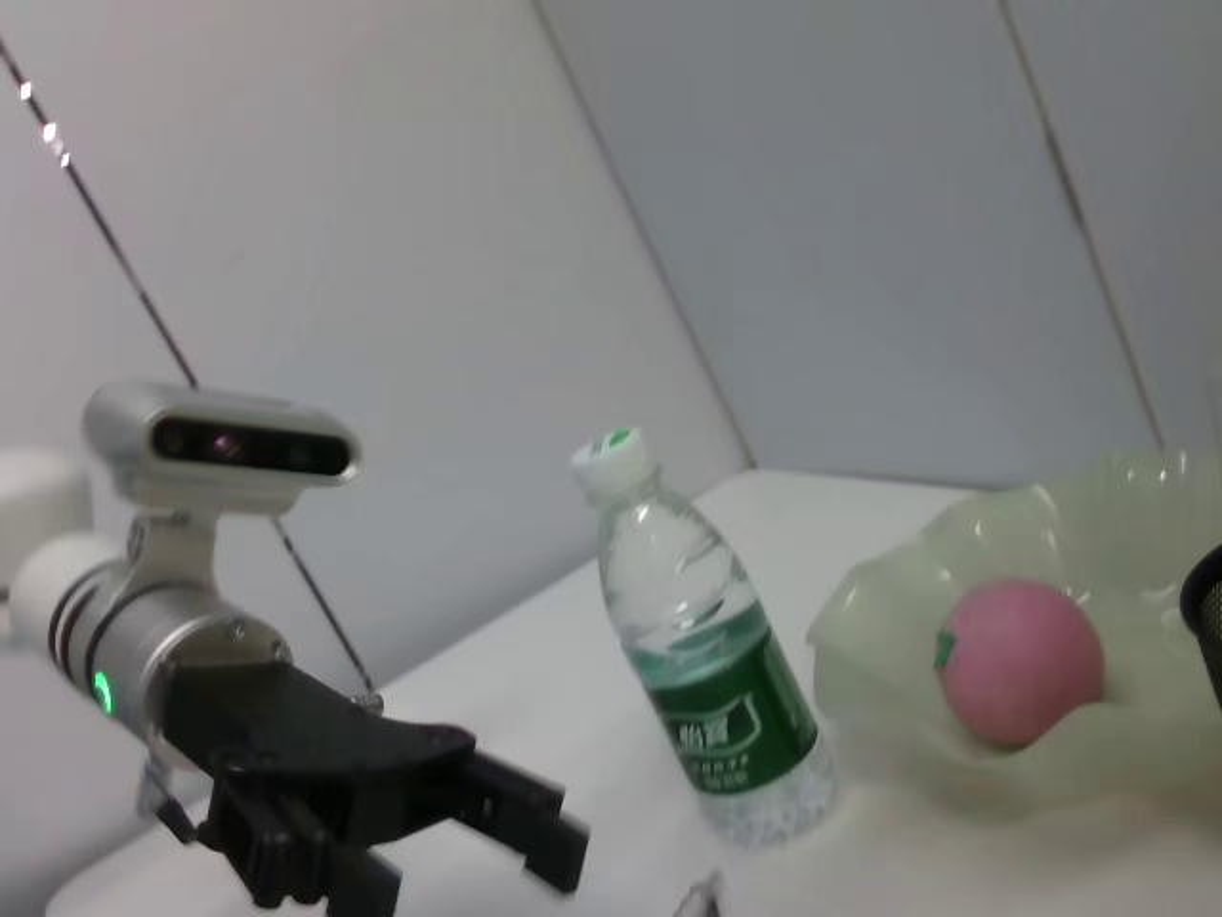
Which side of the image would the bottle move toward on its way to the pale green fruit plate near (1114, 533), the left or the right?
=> Right.
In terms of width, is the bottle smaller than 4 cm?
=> No.
